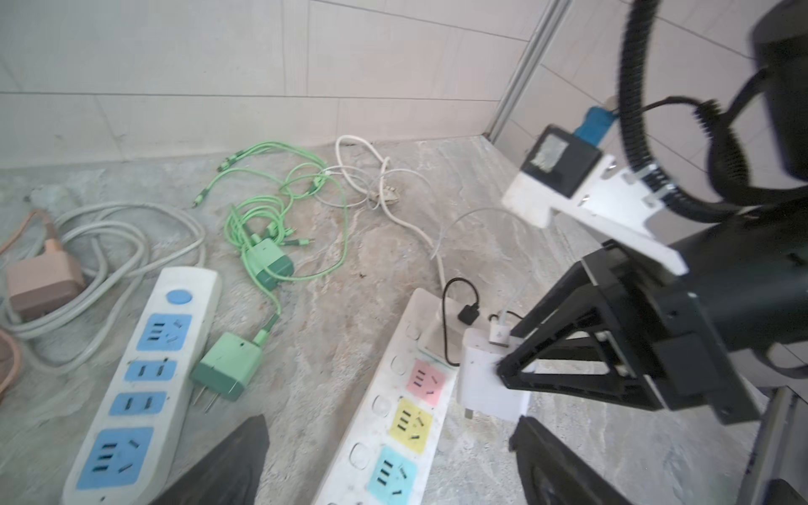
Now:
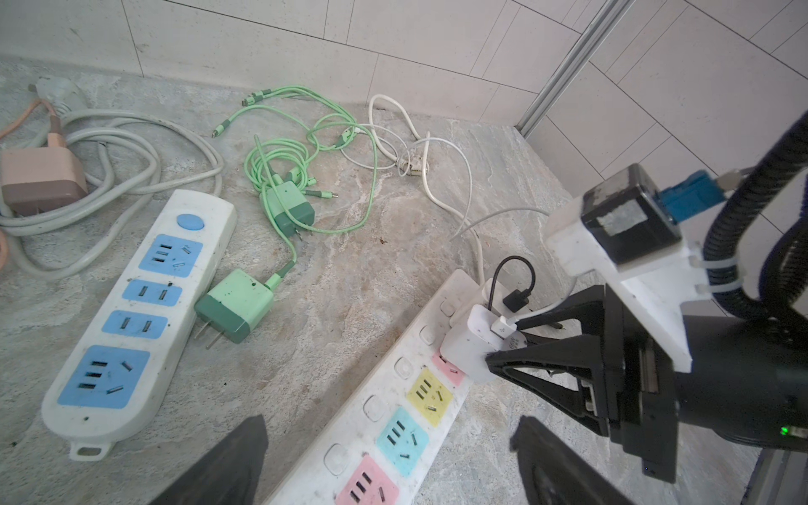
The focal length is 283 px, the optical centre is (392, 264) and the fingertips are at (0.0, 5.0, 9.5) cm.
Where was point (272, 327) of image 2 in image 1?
[265, 379]
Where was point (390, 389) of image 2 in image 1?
[372, 431]
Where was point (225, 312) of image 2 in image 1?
[218, 376]
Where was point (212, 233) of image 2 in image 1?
[199, 303]
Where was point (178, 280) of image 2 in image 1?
[172, 354]
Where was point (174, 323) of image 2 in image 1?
[172, 395]
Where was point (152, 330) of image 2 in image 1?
[154, 406]
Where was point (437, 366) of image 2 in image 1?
[413, 393]
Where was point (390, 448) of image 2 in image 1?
[382, 490]
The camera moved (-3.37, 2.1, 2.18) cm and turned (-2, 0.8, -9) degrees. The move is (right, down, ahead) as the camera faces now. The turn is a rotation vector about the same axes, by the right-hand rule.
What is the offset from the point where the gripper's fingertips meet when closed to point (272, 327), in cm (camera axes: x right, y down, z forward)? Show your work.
Same point in image 1: (265, 379)
Lens distortion: small
Without the rotation = (265, 379) rotated by (2, -0.8, 9) degrees = (246, 347)
Shift in x = 246 - 272 = -26 px
Pixels from centre = 246 - 392 = -146 px
Depth = (focal length * move right - pixels from centre * move ahead) / shift = (283 * (-3.37) - (-146) * 2.18) / (-26) = (-953.71 - (-318.28)) / (-26) = -635.43 / (-26) = 24.4 cm
Right of the camera ~ -10.3 cm
Down from the camera ~ 5.1 cm
From the fingertips = (right, down, depth) - fingertips = (-10.3, 5.1, 24.4) - (0.0, 5.0, 9.5) = (-10.3, 0.1, 14.9) cm
Is that point where the fingertips would close? no
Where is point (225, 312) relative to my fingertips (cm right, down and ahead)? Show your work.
Same point in image 1: (218, 376)
Lens distortion: small
Without the rotation = (218, 376) rotated by (2, -0.8, 9) degrees = (200, 337)
Shift in x = 200 - 225 = -25 px
Pixels from centre = 200 - 392 = -192 px
Depth = (focal length * move right - pixels from centre * move ahead) / shift = (283 * (-3.37) - (-192) * 2.18) / (-25) = (-953.71 - (-418.56)) / (-25) = -535.15 / (-25) = 21.4 cm
Right of the camera ~ -12.6 cm
Down from the camera ~ 3.4 cm
From the fingertips = (right, down, depth) - fingertips = (-12.6, 3.4, 21.4) - (0.0, 5.0, 9.5) = (-12.6, -1.6, 11.9) cm
Is that point where the fingertips would close? no
